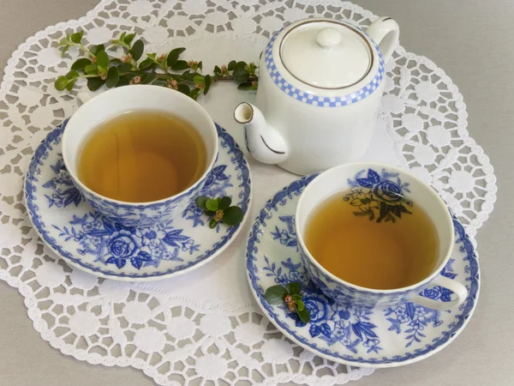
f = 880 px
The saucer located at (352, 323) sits 51.8 cm from the camera.
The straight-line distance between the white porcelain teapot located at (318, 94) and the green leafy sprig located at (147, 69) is 15.8 cm.
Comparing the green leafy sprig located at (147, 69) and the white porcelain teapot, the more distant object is the green leafy sprig.
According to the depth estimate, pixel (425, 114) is 63.8 cm from the camera.
